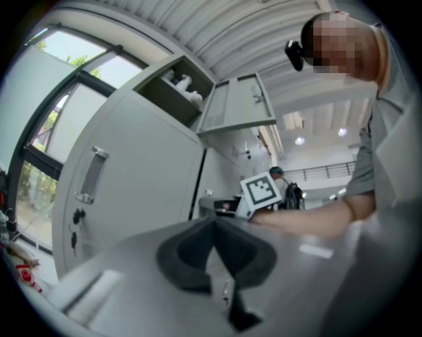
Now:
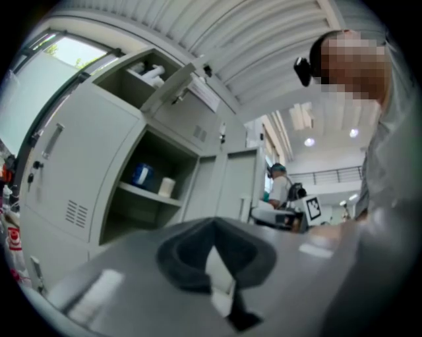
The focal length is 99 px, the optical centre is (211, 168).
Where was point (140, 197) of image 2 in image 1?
hidden
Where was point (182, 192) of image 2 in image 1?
hidden
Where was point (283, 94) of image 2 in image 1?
[283, 103]
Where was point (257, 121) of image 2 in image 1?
hidden
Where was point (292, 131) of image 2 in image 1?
[283, 131]
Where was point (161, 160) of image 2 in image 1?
hidden
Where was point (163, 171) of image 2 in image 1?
hidden
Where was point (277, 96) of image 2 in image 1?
[278, 105]
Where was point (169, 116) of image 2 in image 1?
[216, 139]
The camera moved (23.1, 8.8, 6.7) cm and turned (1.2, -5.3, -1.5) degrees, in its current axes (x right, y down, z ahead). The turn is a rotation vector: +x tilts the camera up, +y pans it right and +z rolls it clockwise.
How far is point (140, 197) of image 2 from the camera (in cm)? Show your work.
In image 1: hidden, so can't triangulate
Depth ≈ 52.3 cm
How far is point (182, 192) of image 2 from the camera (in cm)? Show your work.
In image 1: hidden, so can't triangulate
Depth ≈ 43.7 cm
